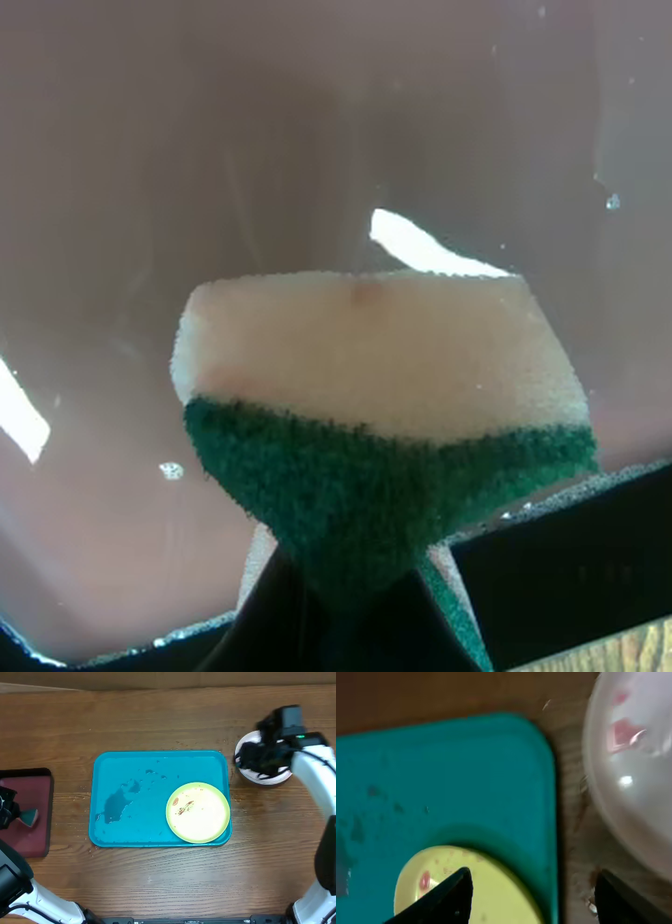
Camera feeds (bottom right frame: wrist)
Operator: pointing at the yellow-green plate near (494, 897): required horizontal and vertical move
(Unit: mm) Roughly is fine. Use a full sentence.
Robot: You point straight at the yellow-green plate near (494, 897) after moving 37 millimeters left and 107 millimeters down.
